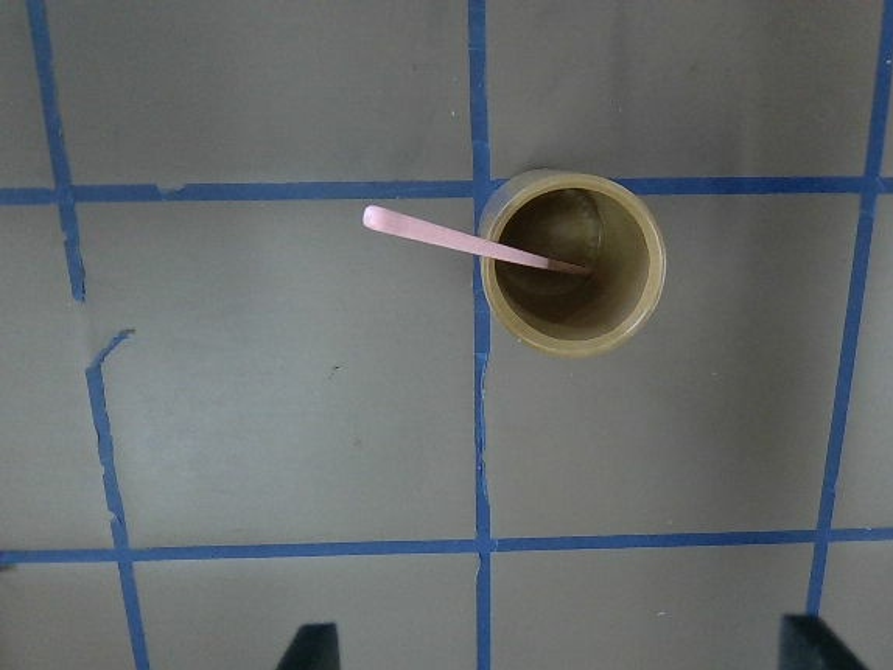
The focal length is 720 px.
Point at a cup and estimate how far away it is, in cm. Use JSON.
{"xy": [579, 218], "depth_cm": 42.1}
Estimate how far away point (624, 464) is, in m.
0.481
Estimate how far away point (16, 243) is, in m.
0.428
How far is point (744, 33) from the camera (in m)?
0.408
